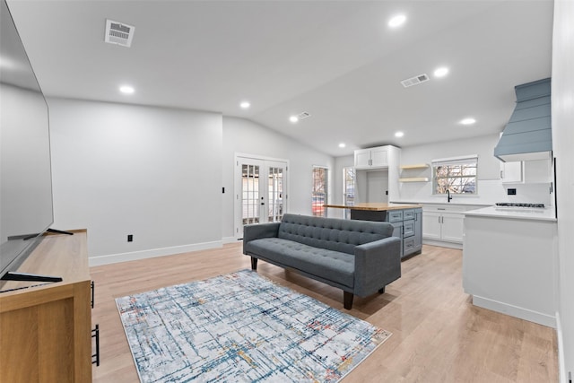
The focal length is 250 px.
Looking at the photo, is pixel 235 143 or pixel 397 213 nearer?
pixel 397 213

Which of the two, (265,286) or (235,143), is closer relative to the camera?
(265,286)

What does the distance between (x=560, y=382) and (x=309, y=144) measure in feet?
20.8

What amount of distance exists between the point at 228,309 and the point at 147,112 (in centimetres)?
377

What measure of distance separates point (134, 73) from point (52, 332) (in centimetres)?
343

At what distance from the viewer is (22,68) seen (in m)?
1.22

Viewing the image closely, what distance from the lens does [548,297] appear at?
215 centimetres

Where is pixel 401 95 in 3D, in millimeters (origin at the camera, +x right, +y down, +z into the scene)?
(1954, -1640, 4203)

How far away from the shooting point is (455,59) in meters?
3.24

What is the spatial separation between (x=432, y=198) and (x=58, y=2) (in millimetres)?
6760

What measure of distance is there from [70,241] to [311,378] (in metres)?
1.80

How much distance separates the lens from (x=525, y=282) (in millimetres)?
2262

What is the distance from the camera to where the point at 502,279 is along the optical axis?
2.38 m

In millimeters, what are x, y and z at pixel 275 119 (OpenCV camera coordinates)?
(-267, -1707, 5852)

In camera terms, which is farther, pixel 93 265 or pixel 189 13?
pixel 93 265

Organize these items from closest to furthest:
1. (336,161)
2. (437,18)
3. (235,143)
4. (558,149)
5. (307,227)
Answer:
(558,149), (437,18), (307,227), (235,143), (336,161)

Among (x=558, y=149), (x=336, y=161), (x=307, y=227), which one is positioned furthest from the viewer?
(x=336, y=161)

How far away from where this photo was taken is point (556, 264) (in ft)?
6.94

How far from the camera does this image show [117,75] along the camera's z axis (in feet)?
10.7

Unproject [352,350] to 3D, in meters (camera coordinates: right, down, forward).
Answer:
(0.48, 1.17, 1.81)

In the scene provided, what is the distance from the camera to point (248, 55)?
121 inches

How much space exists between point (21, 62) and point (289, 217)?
3221 mm

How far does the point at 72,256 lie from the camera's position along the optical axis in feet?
4.07
